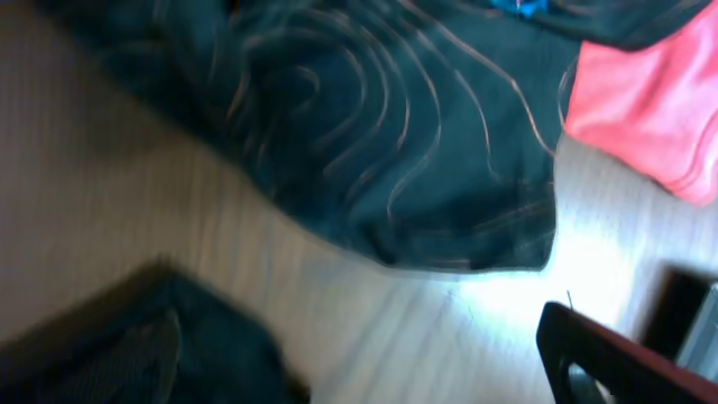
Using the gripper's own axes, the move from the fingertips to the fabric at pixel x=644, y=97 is 0.14 m to the right, 0.04 m up and 0.11 m forward.
